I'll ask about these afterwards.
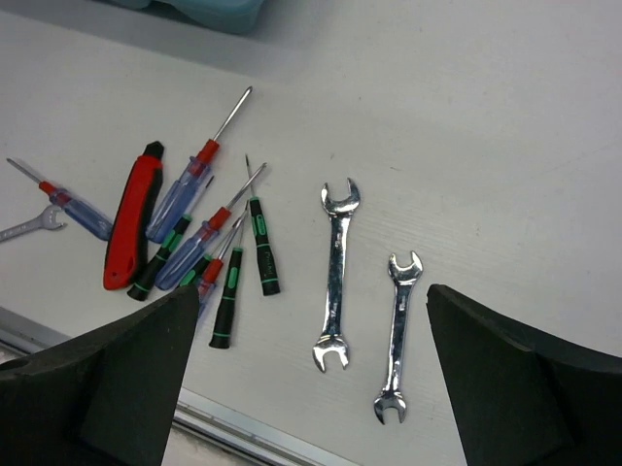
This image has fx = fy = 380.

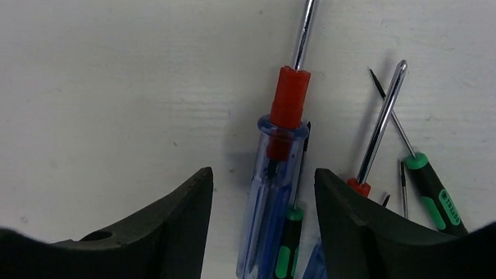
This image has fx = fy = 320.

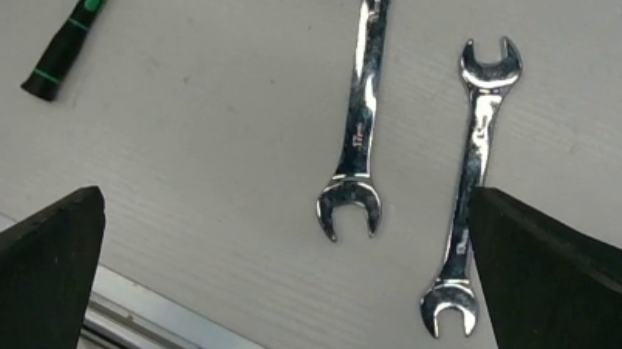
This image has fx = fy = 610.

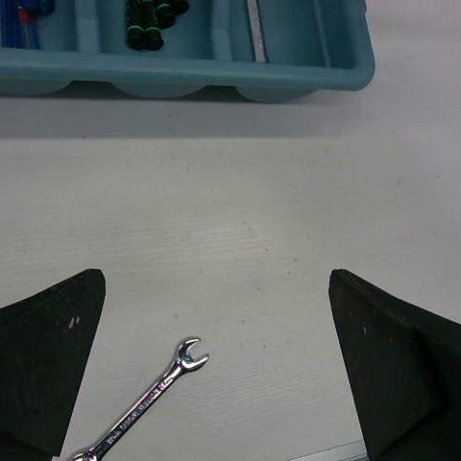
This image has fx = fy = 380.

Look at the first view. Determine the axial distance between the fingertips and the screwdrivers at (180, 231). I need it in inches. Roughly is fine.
7 inches
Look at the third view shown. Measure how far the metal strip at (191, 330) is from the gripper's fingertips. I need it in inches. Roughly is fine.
8 inches
